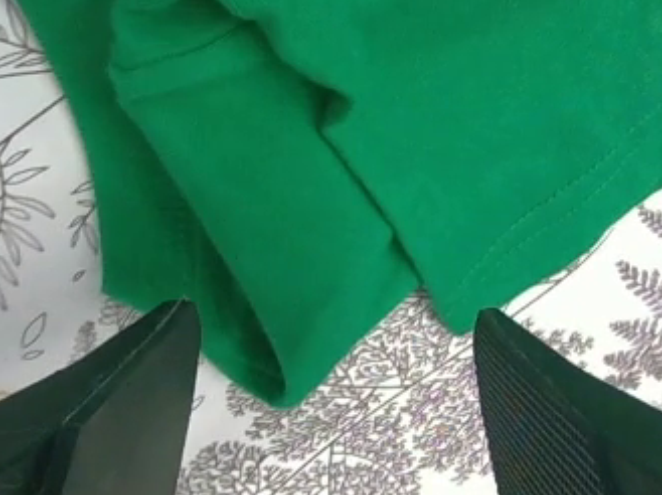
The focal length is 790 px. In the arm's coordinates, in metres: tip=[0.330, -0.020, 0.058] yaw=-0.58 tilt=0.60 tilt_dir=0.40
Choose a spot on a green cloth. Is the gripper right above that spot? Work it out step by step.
Green cloth: at (389, 9)
Where the gripper would land: (287, 268)
Gap right in the image: about 0.022 m
Gap up in the image: about 0.055 m
Image right, in the arm's axes = (cos(yaw), sin(yaw)) = (cos(-0.58), sin(-0.58)) = (0.836, -0.548)
Image up, in the arm's axes = (-sin(yaw), cos(yaw)) = (0.548, 0.836)
Move = gap right * image right + gap up * image up = 0.022 * (0.836, -0.548) + 0.055 * (0.548, 0.836) = (0.049, 0.034) m
Goal = tip + move = (0.330, -0.020) + (0.049, 0.034) = (0.379, 0.014) m
Distance to move = sqrt(0.049^2 + 0.034^2) = 0.060 m
Lined up (within 0.02 m)? 0.060 >= 0.02, so no
